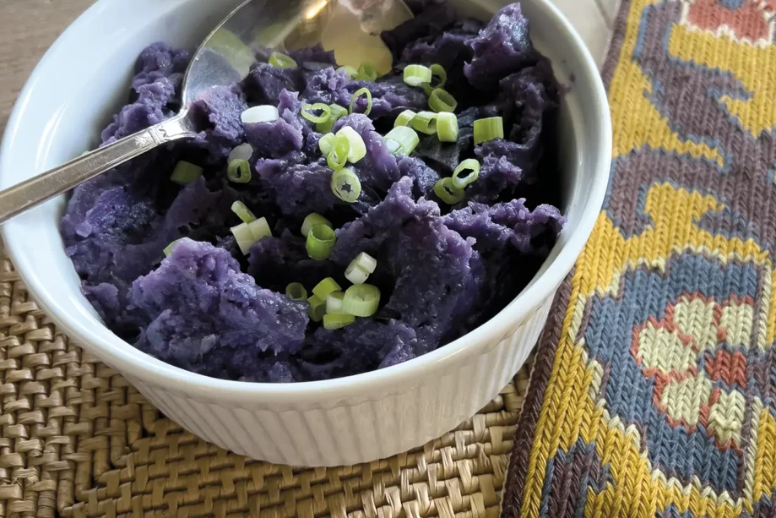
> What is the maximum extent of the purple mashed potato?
145 mm
